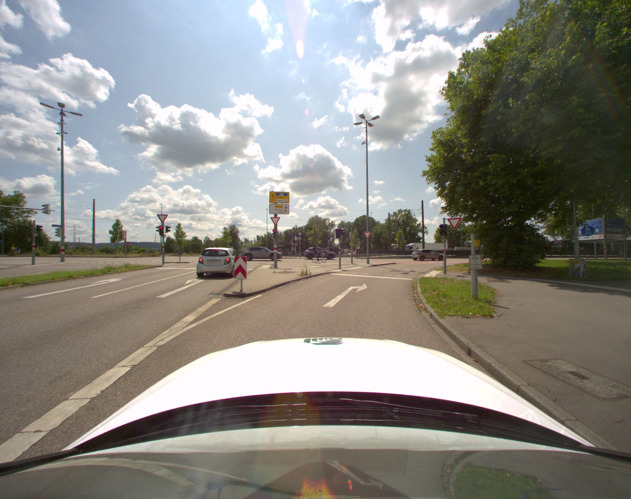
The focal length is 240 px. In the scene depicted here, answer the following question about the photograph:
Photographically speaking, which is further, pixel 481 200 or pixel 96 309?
pixel 481 200

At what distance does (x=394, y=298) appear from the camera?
25.0 ft

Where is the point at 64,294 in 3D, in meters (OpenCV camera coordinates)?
(-7.91, 1.41, 7.30)

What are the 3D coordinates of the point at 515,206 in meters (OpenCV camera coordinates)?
(11.72, -2.42, 14.12)

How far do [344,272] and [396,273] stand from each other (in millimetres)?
3406

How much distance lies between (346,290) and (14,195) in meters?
79.6

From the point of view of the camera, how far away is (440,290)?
8.37 m

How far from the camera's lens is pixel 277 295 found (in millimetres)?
7777

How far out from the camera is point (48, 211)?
2696cm

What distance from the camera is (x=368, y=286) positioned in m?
9.93

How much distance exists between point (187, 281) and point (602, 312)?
13.6 metres

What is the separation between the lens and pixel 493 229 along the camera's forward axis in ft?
56.9

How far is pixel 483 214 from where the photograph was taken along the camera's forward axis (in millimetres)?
16568

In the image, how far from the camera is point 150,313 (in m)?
5.49

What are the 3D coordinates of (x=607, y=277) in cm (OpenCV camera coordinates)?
(1694, 171, 1391)

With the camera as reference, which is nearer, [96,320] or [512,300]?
[96,320]

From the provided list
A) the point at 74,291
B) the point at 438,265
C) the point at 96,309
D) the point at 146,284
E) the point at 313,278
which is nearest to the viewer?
the point at 96,309

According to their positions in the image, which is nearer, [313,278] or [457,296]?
[457,296]

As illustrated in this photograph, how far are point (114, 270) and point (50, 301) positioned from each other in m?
9.16

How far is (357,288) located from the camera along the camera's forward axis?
371 inches

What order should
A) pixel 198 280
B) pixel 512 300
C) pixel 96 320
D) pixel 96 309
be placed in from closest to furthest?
pixel 96 320 → pixel 96 309 → pixel 512 300 → pixel 198 280

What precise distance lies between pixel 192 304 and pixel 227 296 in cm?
118

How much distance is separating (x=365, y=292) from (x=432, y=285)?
2748 mm
